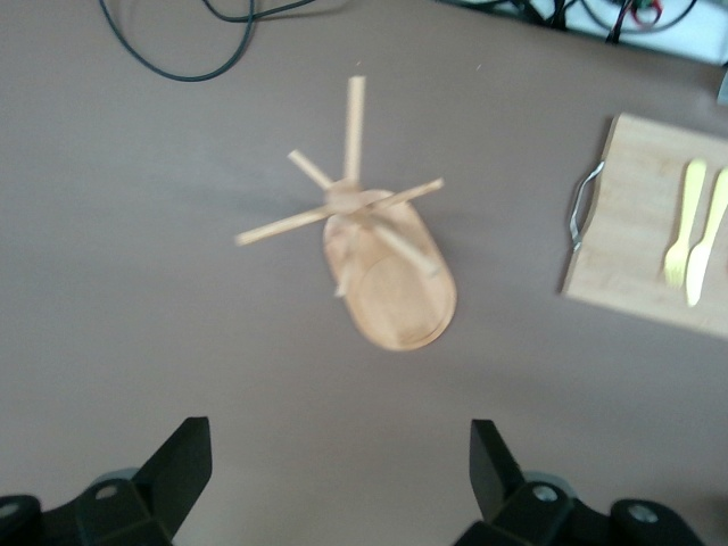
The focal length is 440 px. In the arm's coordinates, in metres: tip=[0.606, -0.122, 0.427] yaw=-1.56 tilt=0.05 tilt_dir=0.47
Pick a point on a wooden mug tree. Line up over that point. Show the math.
Wooden mug tree: pixel (388, 266)
Going straight down, the gripper lands at: (367, 310)
Error right in the image ≈ 0.029 m
Error up in the image ≈ 0.057 m
Image right, in the arm's axes = (cos(yaw), sin(yaw)) = (cos(-1.56), sin(-1.56)) = (0.011, -1.000)
Image up, in the arm's axes = (-sin(yaw), cos(yaw)) = (1.000, 0.011)
Move = error right × image right + error up × image up = 0.029 × (0.011, -1.000) + 0.057 × (1.000, 0.011) = (0.057, -0.028) m
Target = tip + move = (0.606, -0.122) + (0.057, -0.028) = (0.663, -0.150) m
Distance to move = √(0.057² + (-0.028)²) = 0.064 m
Lined up before the move (within 0.02 m)? 0.064 ≥ 0.02, so no
